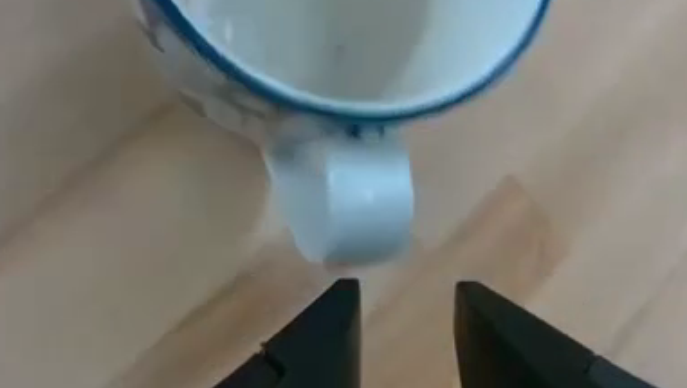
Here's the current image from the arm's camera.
### Depth to point x=146, y=277, please.
[a] 13 inches [b] 7 inches
[b] 7 inches

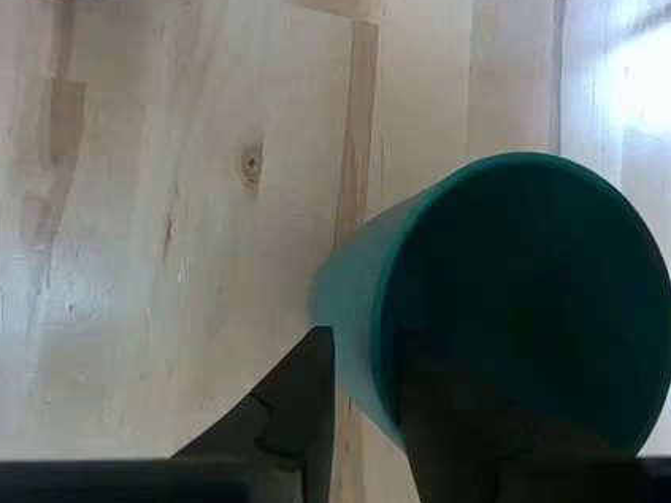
### Depth to point x=111, y=219, please.
[a] 7 inches [b] 10 inches
[a] 7 inches

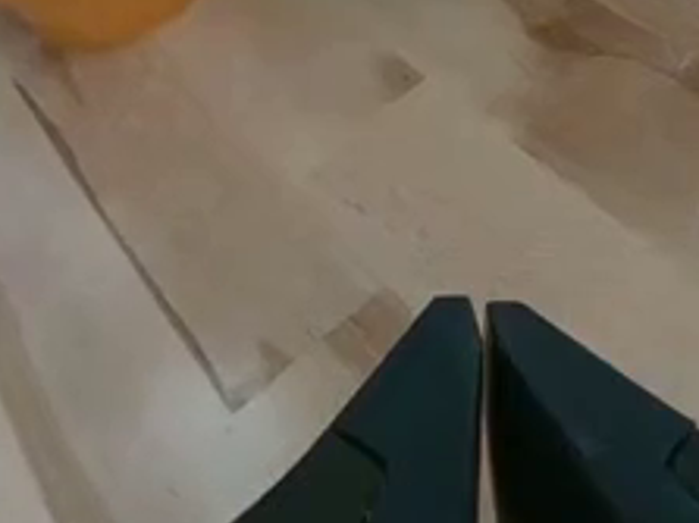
### Depth to point x=29, y=252, please.
[a] 17 inches [b] 11 inches [c] 26 inches
[b] 11 inches

